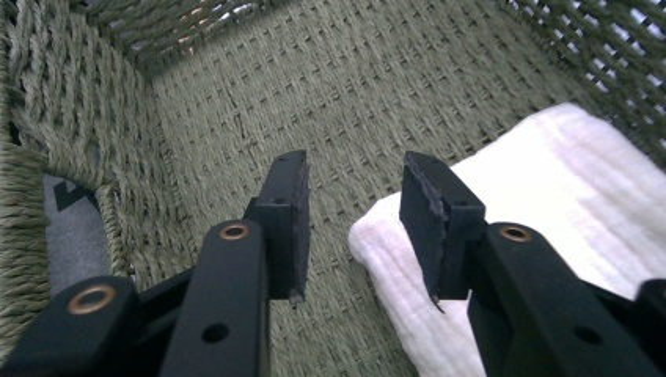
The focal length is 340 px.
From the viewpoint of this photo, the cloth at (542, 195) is 15.7 centimeters away.
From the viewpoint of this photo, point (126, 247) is 15.9 centimeters away.
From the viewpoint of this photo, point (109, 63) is 22.0 centimeters away.
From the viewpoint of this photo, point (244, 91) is 24.4 centimeters away.
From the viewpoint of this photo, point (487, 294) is 7.2 centimeters away.
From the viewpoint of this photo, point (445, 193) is 8.2 centimeters away.
